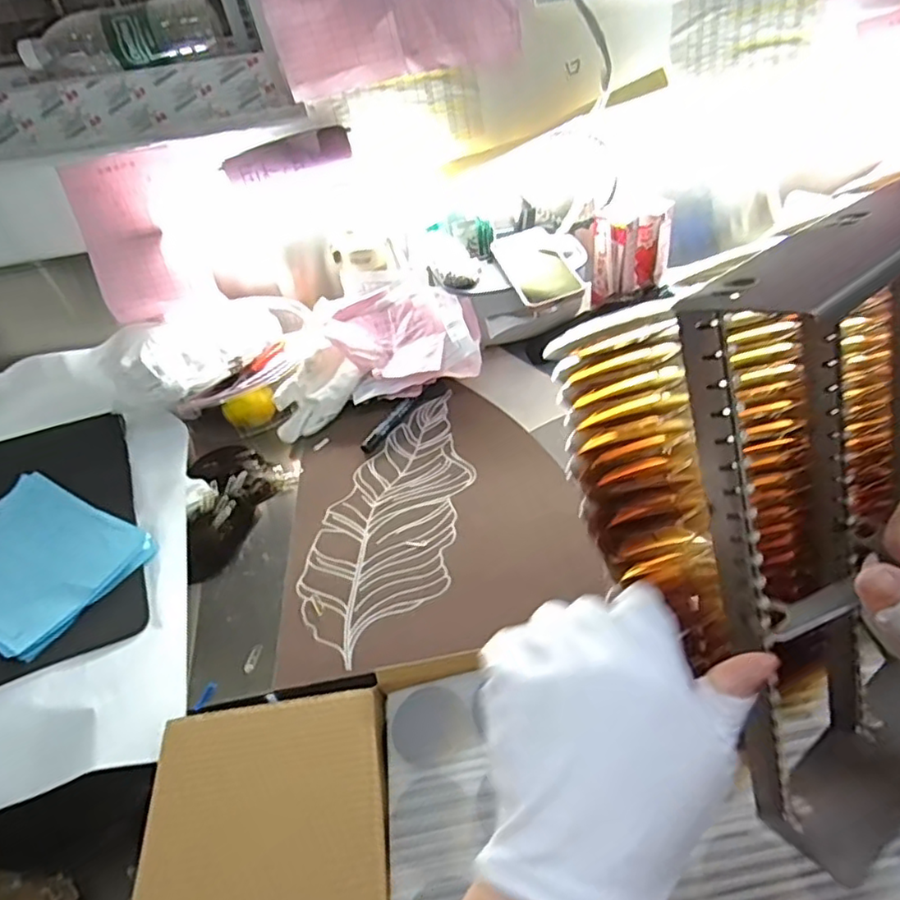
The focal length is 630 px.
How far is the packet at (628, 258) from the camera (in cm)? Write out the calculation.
Endpoints: (625, 201), (625, 297)
Actual span ≈ 14.0 cm
Span in the image = 297 - 201 = 96 px
Depth = focal length * actual span / span in the image = 630 * 14.0 / 96 = 91.9 cm
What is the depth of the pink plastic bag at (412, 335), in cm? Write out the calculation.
Endpoints: (342, 353), (475, 314)
Actual span ≈ 18.0 cm
Span in the image = sqrt((475 - 342)^2 + (353 - 314)^2) = 139 px
Depth = focal length * actual span / span in the image = 630 * 18.0 / 139 = 81.6 cm
